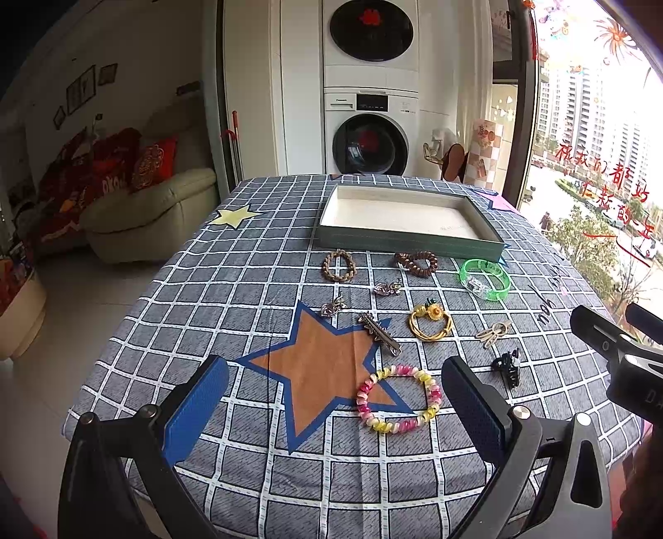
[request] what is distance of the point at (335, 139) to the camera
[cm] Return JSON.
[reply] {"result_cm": 141}
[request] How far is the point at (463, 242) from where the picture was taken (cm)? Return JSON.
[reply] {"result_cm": 34}
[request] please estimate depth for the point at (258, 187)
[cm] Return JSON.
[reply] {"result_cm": 63}
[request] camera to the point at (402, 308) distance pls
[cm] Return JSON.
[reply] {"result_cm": 28}
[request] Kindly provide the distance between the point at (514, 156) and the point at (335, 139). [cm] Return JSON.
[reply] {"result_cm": 107}
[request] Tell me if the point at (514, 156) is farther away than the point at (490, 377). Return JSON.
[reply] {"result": true}
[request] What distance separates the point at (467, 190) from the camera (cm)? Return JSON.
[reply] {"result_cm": 62}
